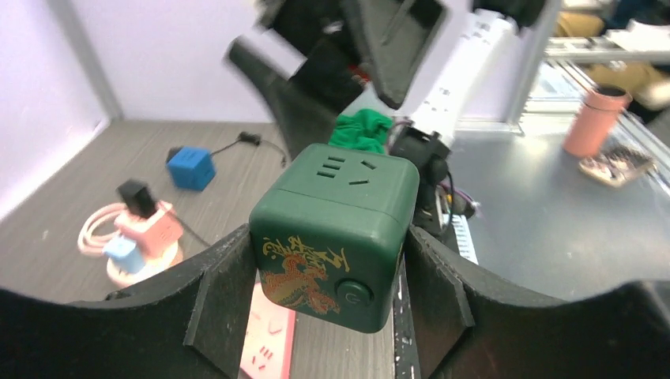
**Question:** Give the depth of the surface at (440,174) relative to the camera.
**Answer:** 51.7 centimetres

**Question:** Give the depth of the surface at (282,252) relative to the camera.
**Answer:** 12.7 centimetres

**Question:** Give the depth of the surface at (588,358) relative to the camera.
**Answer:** 4.4 centimetres

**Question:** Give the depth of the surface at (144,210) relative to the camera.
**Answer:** 47.5 centimetres

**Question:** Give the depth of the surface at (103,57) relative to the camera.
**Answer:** 80.5 centimetres

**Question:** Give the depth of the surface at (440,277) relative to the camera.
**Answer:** 9.4 centimetres

